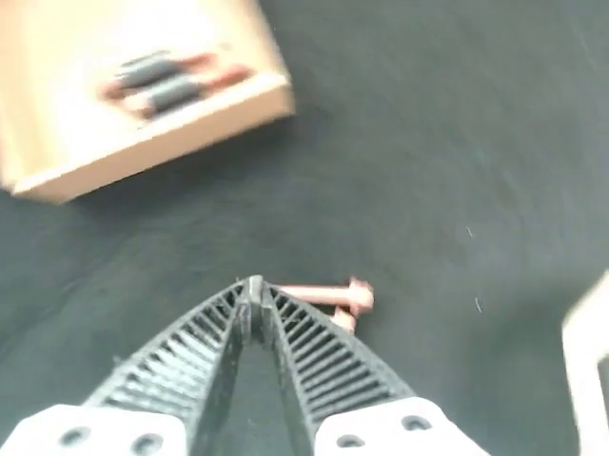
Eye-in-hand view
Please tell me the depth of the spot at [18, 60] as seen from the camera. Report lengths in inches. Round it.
Somewhere near 11in.

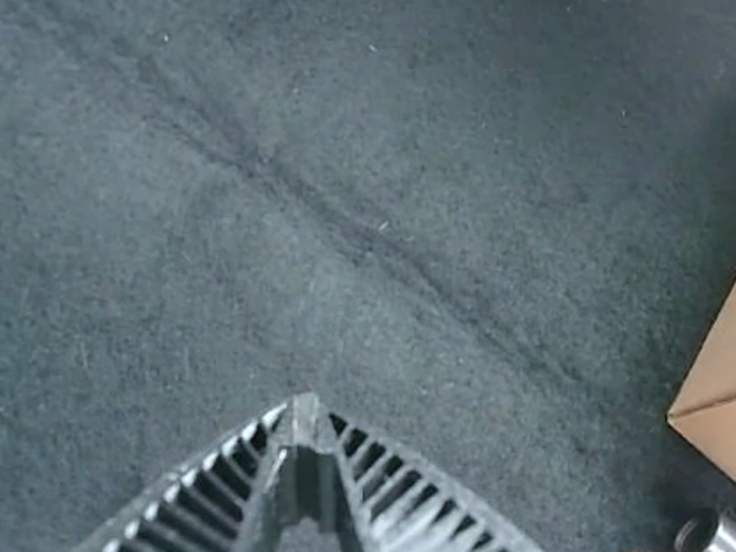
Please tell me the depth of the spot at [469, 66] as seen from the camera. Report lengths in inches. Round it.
Somewhere near 10in.

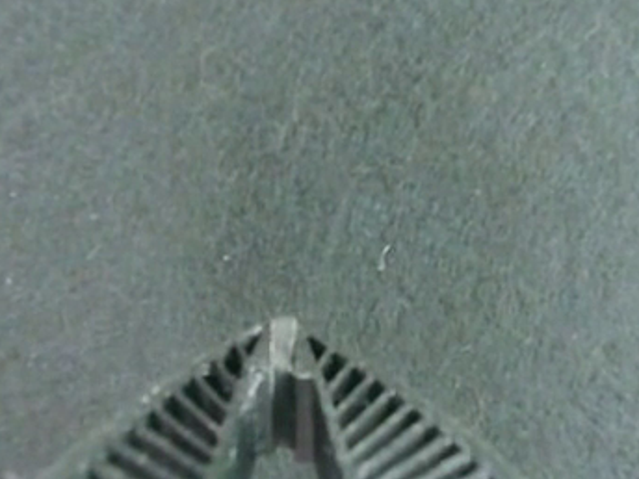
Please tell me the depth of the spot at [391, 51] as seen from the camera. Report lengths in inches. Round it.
Somewhere near 7in.

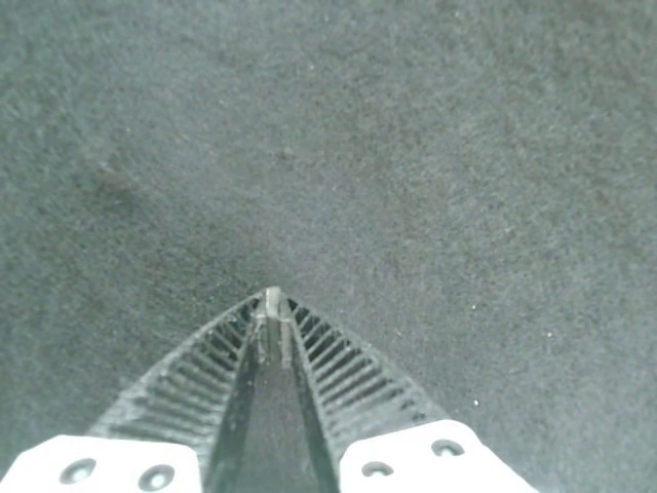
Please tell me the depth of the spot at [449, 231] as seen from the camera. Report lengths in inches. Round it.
Somewhere near 5in.

